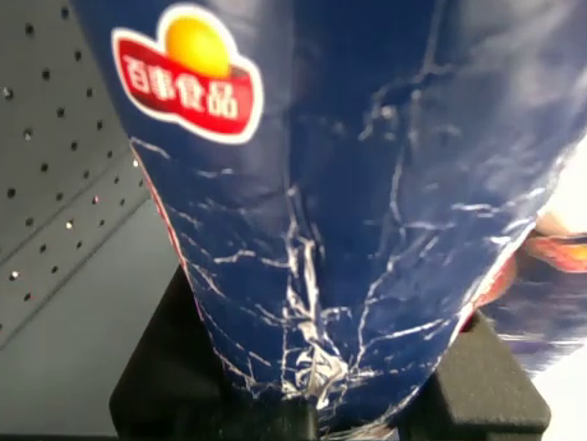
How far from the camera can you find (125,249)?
32.2 cm

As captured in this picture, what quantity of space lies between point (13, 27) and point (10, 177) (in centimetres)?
7.7

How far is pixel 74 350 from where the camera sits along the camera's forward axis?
10.44 inches

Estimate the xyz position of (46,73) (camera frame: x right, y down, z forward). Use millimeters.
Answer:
(-136, -81, 222)

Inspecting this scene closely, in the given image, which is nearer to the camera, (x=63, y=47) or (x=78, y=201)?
(x=63, y=47)

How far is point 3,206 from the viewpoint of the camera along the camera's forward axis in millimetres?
221

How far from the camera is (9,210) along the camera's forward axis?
0.225 metres

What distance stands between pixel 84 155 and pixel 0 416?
0.167 metres

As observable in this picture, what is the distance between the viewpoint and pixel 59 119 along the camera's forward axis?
0.782 ft

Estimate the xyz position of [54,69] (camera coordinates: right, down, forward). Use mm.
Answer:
(-132, -83, 223)

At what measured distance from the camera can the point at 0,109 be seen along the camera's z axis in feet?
0.661

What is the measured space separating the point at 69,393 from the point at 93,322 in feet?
0.157

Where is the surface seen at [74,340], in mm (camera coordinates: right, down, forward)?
(-146, 80, 269)

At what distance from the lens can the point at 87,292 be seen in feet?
0.957

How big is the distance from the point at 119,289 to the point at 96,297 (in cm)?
1.7

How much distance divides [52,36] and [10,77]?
0.033m

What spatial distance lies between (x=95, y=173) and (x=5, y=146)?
73 mm

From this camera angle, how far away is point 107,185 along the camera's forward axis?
0.301 m

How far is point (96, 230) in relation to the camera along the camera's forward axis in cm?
30.5
